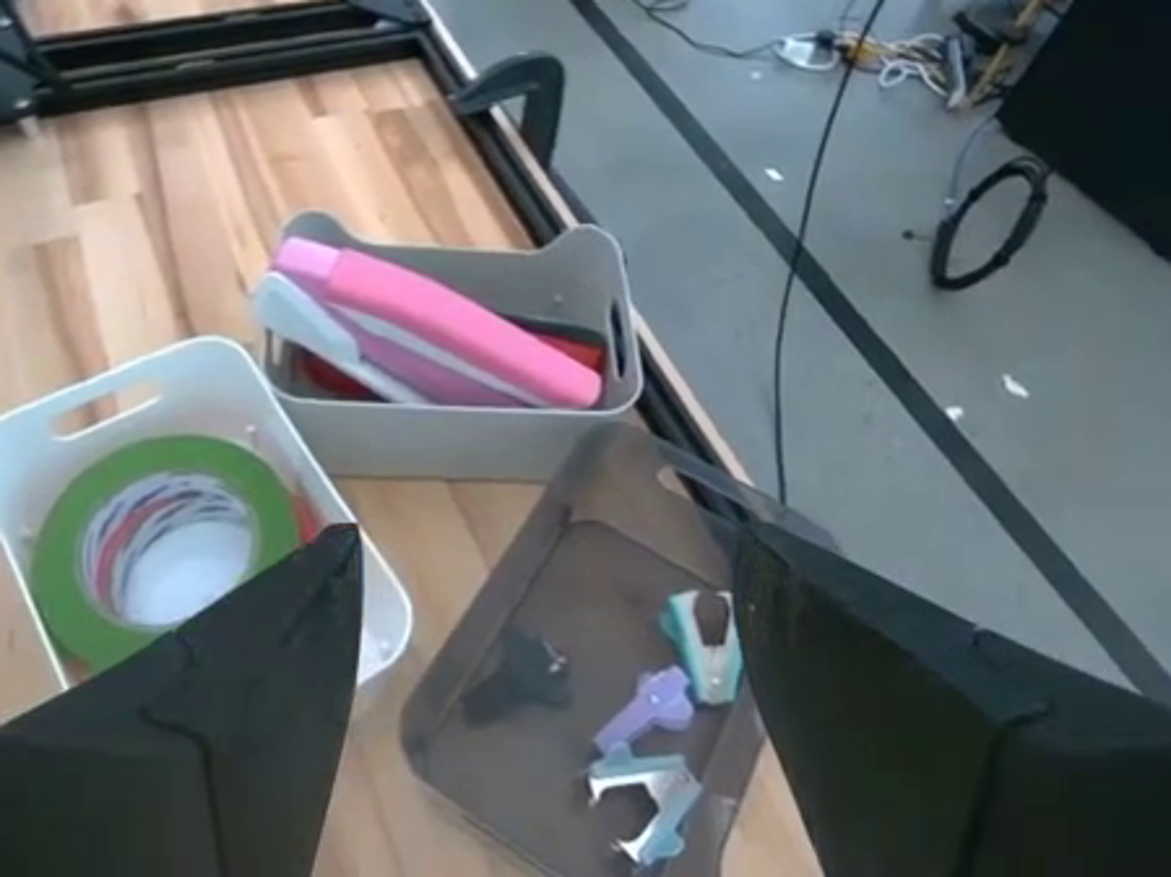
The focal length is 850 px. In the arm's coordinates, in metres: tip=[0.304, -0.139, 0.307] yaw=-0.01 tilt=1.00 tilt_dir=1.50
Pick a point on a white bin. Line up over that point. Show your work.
White bin: at (3, 448)
Spot straight below the gripper: below the picture
Offset right in the picture ≈ -0.209 m
Offset up in the picture ≈ 0.167 m
Picture right, in the arm's axes = (cos(yaw), sin(yaw)) = (cos(-0.01), sin(-0.01)) = (1.000, -0.010)
Picture up, in the arm's axes = (-sin(yaw), cos(yaw)) = (0.010, 1.000)
Move = offset right × picture right + offset up × picture up = -0.209 × (1.000, -0.010) + 0.167 × (0.010, 1.000) = (-0.207, 0.169) m
Goal = tip + move = (0.304, -0.139) + (-0.207, 0.169) = (0.097, 0.030) m
Distance to move = √((-0.207)² + 0.169²) = 0.267 m
Already lined up (within 0.02 m)? 0.267 ≥ 0.02, so no
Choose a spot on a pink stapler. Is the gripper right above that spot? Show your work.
Pink stapler: at (433, 326)
Spot straight below the gripper: below the picture
Offset right in the picture ≈ -0.013 m
Offset up in the picture ≈ 0.233 m
Picture right, in the arm's axes = (cos(yaw), sin(yaw)) = (cos(-0.01), sin(-0.01)) = (1.000, -0.010)
Picture up, in the arm's axes = (-sin(yaw), cos(yaw)) = (0.010, 1.000)
Move = offset right × picture right + offset up × picture up = -0.013 × (1.000, -0.010) + 0.233 × (0.010, 1.000) = (-0.011, 0.233) m
Goal = tip + move = (0.304, -0.139) + (-0.011, 0.233) = (0.293, 0.094) m
Distance to move = √((-0.011)² + 0.233²) = 0.233 m
Lined up (within 0.02 m)? 0.233 ≥ 0.02, so no
